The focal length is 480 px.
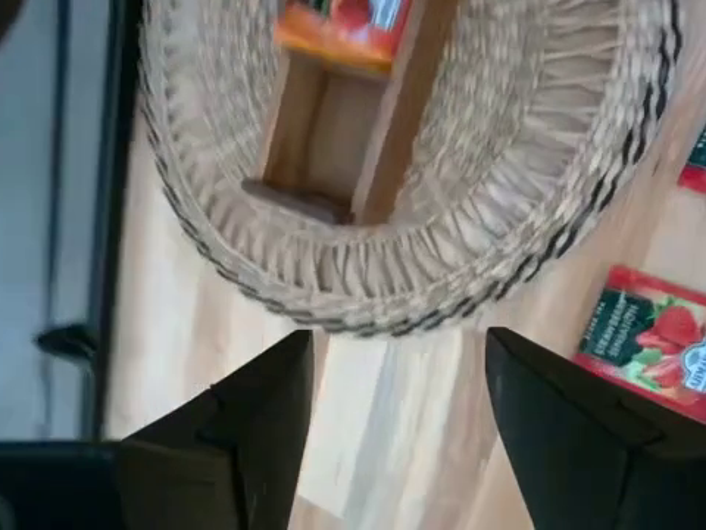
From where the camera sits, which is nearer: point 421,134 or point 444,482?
point 421,134

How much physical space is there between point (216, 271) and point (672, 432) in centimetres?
36.4

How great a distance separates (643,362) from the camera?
0.261 metres

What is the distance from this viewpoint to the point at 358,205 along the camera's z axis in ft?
0.889

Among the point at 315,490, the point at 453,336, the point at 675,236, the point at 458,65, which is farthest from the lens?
the point at 315,490

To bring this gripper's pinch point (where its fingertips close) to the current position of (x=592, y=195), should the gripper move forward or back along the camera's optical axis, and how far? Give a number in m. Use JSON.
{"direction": "forward", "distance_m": 0.150}

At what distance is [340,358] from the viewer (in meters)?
0.353

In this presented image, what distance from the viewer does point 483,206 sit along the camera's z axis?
29.0cm

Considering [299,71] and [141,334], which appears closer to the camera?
[299,71]

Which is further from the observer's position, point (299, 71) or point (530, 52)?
point (299, 71)

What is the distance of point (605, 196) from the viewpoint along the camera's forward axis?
25.7 centimetres

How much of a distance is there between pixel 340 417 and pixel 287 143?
0.203 metres

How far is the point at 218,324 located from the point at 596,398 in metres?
0.364

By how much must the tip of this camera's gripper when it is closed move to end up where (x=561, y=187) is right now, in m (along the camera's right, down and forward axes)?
(0.106, -0.063, 0.157)

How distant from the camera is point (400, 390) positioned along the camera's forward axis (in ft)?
1.098

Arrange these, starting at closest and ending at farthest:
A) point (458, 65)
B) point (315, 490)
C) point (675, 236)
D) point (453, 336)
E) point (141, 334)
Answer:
1. point (675, 236)
2. point (458, 65)
3. point (453, 336)
4. point (315, 490)
5. point (141, 334)

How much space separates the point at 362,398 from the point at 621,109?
0.246 m

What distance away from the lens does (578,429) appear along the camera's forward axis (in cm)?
6.8

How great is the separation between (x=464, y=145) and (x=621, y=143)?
0.085 meters

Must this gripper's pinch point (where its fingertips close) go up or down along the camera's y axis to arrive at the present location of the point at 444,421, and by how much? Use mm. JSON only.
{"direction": "down", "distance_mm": 87}

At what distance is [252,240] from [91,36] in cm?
22.1

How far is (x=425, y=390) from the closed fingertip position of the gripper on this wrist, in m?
0.230

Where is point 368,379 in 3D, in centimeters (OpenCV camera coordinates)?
(1.1, 8.3, 34.5)

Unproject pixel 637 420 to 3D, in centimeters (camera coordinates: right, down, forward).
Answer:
(3.9, 2.1, 6.4)

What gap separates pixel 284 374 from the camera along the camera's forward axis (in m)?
0.081

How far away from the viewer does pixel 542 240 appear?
0.275m

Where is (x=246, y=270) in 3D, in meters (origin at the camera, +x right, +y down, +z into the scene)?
(-0.083, 0.004, 0.374)
